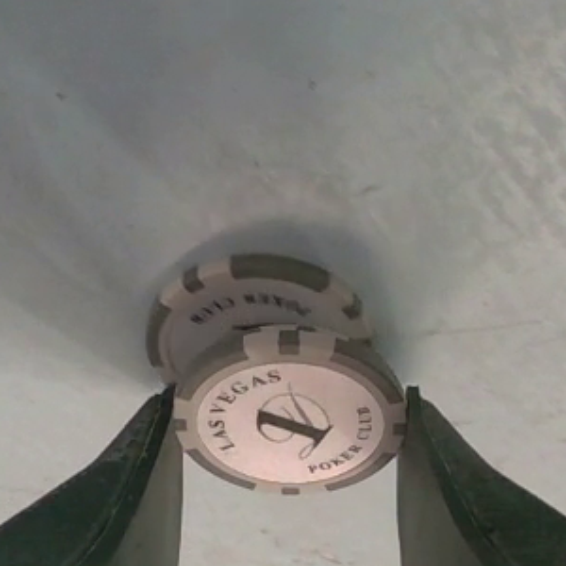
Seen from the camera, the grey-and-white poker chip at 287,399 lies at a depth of 13 centimetres.
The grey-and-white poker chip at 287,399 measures 4 centimetres across.
